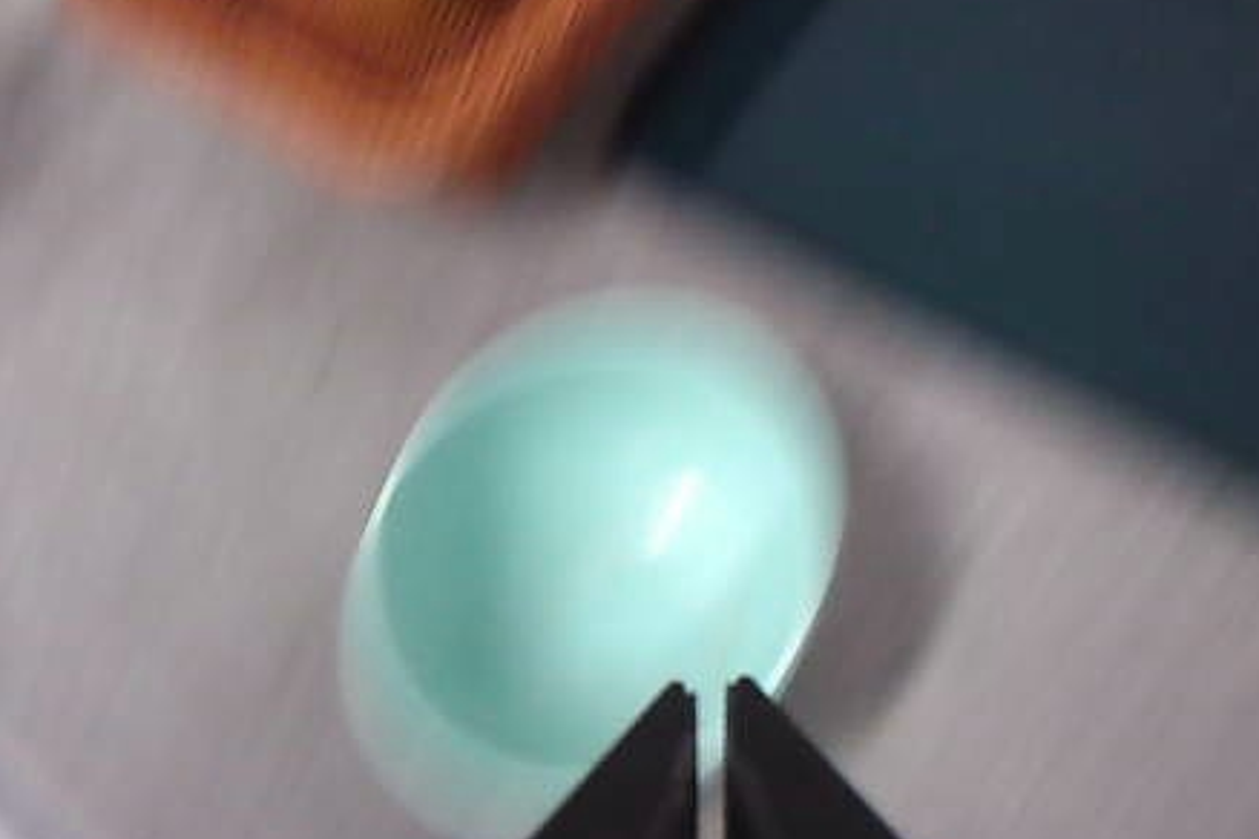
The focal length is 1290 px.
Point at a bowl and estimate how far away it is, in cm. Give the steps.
Position in the image: (596, 550)
Edge pixels: (343, 688), (824, 406)
Span in pixels = √((824 - 343)² + (688 - 406)²) = 558 px
Actual span ≈ 16.2 cm
Distance from the camera = focal length × actual span / span in pixels = 1290 × 16.2 / 558 = 37.5 cm
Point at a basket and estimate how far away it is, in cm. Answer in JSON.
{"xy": [452, 44], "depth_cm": 46.8}
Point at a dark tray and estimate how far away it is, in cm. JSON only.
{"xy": [1142, 162], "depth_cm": 39.1}
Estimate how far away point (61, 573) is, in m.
0.41
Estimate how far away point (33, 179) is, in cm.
49.7
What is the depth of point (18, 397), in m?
0.45
